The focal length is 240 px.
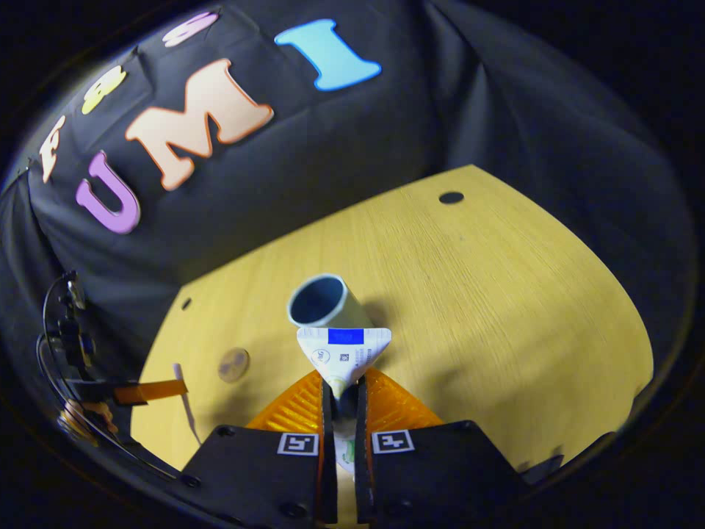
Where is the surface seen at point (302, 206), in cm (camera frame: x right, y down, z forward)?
(-12.9, -17.0, 58.4)

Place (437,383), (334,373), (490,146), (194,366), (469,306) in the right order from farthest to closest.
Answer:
(490,146) > (194,366) > (469,306) > (437,383) > (334,373)

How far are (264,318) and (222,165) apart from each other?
1.362 feet

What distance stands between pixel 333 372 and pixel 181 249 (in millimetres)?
705

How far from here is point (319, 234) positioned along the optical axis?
581 millimetres

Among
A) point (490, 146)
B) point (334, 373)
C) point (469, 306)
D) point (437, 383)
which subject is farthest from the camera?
point (490, 146)

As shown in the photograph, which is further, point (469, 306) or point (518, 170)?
point (518, 170)

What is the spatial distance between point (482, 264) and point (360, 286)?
20.5 centimetres

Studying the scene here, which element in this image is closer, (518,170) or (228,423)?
(228,423)

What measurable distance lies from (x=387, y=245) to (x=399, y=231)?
0.147 ft

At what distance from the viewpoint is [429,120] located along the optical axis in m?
0.464

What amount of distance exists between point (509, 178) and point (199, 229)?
0.952 meters

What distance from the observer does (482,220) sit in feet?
1.262

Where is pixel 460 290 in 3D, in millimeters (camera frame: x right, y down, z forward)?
(154, 41, 309)

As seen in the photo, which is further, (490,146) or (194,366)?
(490,146)

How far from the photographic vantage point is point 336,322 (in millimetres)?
239

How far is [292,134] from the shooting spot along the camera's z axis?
1.460 feet

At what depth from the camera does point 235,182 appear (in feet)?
1.624

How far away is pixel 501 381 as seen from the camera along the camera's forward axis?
188mm

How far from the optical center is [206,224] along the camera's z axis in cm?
55.1

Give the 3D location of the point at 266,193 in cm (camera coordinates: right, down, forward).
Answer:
(-21.1, -20.2, 53.6)

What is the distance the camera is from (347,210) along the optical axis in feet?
2.018
